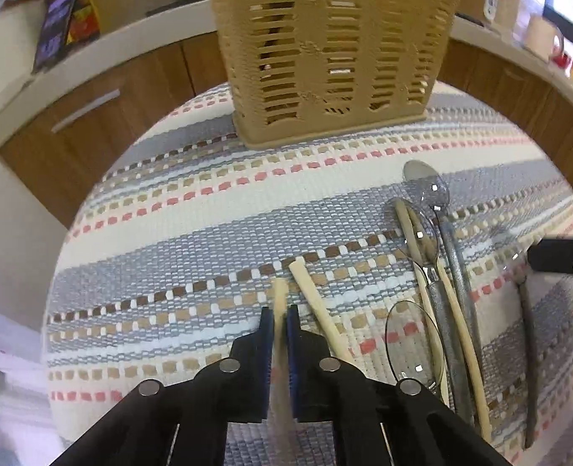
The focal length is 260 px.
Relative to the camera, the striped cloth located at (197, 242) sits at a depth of 15 centimeters.
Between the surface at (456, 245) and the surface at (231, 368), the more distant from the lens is the surface at (456, 245).
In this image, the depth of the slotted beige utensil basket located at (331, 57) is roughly 14 centimeters.
